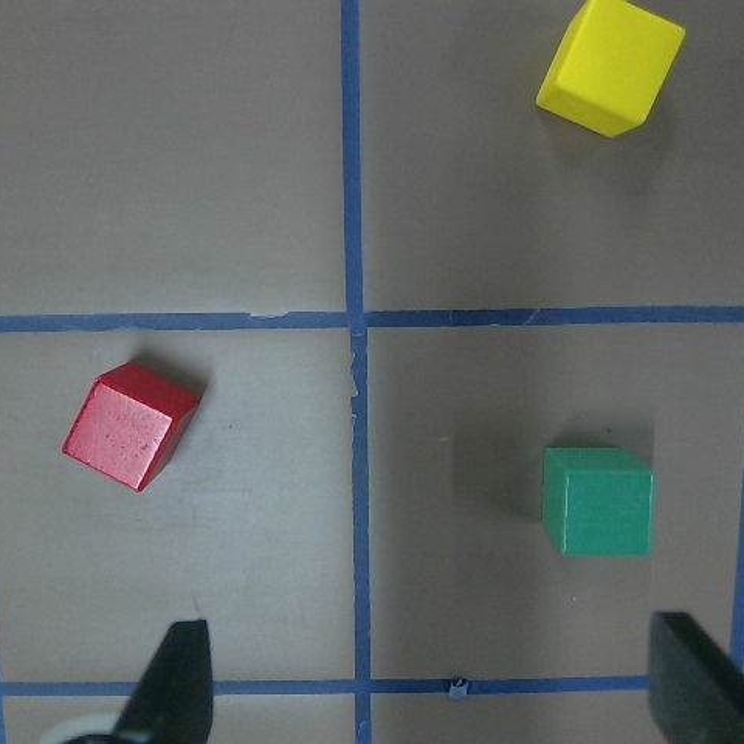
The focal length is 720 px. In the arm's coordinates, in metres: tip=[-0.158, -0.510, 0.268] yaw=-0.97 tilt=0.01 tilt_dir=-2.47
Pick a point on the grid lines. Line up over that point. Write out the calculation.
Grid lines: at (355, 186)
Going straight down, the gripper lands at: (392, 412)
Gap right in the picture ≈ -0.018 m
Gap up in the picture ≈ 0.133 m
Picture right, in the arm's axes = (cos(yaw), sin(yaw)) = (cos(-0.97), sin(-0.97)) = (0.565, -0.825)
Picture up, in the arm's axes = (-sin(yaw), cos(yaw)) = (0.825, 0.565)
Move = gap right × picture right + gap up × picture up = -0.018 × (0.565, -0.825) + 0.133 × (0.825, 0.565) = (0.100, 0.090) m
New position = tip + move = (-0.158, -0.510) + (0.100, 0.090) = (-0.058, -0.420) m
Distance to move = √(0.100² + 0.090²) = 0.135 m
Lined up already (within 0.02 m)? 0.135 ≥ 0.02, so no
